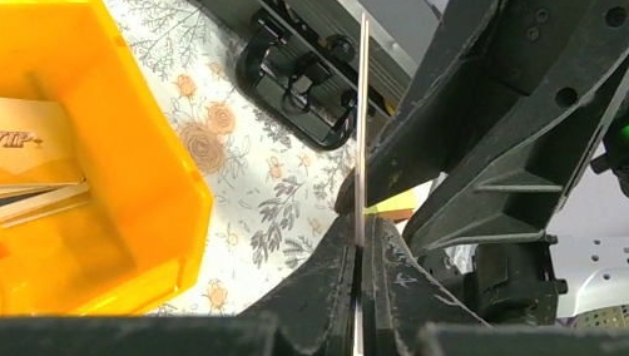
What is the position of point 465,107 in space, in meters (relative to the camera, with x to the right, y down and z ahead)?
(0.064, -0.030, 0.222)

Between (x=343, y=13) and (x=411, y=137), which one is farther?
(x=343, y=13)

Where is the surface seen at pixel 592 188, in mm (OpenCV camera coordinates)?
(408, 16, 753)

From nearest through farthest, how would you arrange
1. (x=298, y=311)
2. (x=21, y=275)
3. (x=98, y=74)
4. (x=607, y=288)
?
(x=298, y=311), (x=21, y=275), (x=98, y=74), (x=607, y=288)

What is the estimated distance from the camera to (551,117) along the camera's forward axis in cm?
18.2

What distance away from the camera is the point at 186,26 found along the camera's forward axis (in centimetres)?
48.0

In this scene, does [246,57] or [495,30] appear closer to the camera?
[495,30]

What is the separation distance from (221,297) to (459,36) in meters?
0.27

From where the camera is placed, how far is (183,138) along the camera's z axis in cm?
42.8

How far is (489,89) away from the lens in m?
0.22

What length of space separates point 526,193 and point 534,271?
0.893ft

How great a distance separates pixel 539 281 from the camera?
450 mm

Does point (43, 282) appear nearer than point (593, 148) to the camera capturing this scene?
No

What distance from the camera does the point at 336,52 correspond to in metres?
0.50

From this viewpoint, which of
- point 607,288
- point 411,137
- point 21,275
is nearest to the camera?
point 411,137

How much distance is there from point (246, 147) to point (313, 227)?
95mm

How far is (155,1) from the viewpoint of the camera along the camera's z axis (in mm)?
465

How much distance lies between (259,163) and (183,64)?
4.11 inches

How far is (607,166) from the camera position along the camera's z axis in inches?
11.77

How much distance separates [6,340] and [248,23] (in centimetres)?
49.3

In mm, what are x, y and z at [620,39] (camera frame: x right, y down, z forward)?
(107, -48, 176)

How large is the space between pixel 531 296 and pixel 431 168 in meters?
0.28

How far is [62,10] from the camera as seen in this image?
30.4 cm
